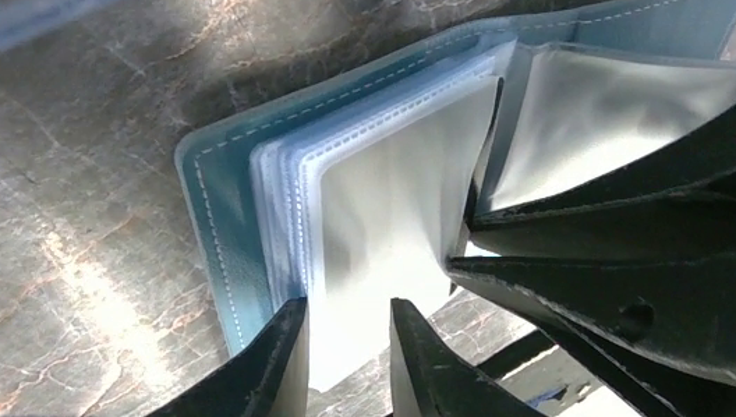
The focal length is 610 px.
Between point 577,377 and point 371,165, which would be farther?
point 577,377

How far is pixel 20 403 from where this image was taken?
14.7 cm

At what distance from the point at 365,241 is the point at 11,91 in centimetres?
8.2

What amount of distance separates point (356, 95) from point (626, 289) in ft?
0.227

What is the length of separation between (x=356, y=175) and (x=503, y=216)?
0.054 metres

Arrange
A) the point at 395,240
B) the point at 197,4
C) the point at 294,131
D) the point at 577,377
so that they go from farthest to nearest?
the point at 577,377
the point at 395,240
the point at 294,131
the point at 197,4

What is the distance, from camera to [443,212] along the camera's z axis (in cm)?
16.6

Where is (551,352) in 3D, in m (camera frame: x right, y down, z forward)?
(0.099, 0.078, 0.324)

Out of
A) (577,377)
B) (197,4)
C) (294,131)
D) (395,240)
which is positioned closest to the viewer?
(197,4)

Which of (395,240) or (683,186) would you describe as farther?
(395,240)

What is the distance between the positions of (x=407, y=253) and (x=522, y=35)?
63mm

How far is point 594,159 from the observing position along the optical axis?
6.90 inches

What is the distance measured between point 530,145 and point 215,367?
11.2 centimetres

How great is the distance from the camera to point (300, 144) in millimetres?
123

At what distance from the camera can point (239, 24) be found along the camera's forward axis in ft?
0.370

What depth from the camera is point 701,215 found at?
0.120 m

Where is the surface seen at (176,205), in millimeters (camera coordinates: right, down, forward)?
(-42, -1, 133)

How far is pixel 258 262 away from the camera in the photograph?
0.506 ft

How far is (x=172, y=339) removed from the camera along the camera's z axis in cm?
16.2

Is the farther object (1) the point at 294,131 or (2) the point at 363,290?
(2) the point at 363,290

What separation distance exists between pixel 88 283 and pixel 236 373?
2.33 inches

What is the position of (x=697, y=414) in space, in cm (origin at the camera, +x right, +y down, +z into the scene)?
(7.3, 4.5, 13.1)

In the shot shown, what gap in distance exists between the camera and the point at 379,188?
142mm
